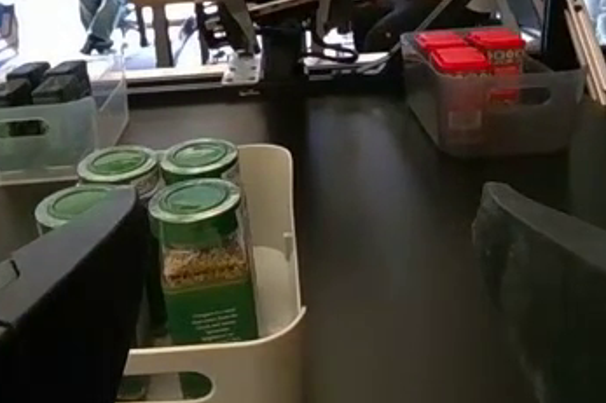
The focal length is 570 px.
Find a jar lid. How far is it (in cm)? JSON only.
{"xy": [192, 208], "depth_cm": 26.0}
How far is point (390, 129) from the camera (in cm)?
55.7
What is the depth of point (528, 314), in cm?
8.8
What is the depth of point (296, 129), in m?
0.576
